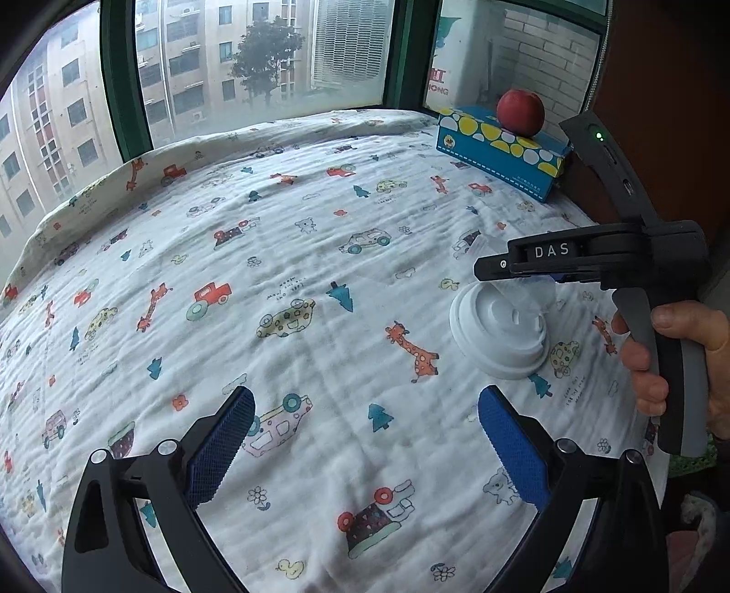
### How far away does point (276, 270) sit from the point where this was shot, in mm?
237

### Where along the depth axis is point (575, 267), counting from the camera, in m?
0.11

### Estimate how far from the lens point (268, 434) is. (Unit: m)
0.15

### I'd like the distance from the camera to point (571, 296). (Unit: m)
0.24

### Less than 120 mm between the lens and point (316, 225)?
No

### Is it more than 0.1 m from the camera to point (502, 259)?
Yes

